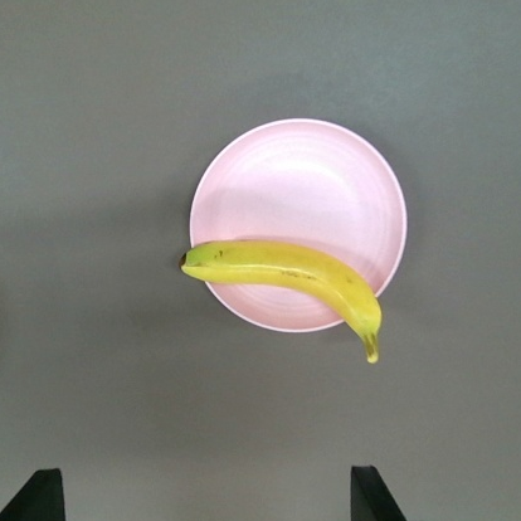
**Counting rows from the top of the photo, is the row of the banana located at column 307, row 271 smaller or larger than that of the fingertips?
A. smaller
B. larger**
A.

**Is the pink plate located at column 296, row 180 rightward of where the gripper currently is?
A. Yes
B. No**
A.

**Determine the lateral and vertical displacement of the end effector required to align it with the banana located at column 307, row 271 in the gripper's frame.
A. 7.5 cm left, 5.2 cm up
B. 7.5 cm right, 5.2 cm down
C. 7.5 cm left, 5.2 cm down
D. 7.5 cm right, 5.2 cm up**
D.

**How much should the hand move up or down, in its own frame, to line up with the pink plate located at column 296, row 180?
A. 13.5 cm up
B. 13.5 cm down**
A.

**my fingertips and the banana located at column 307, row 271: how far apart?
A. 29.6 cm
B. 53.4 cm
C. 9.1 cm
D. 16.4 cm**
A.

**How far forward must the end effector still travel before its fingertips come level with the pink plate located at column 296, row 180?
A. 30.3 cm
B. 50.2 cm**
A.

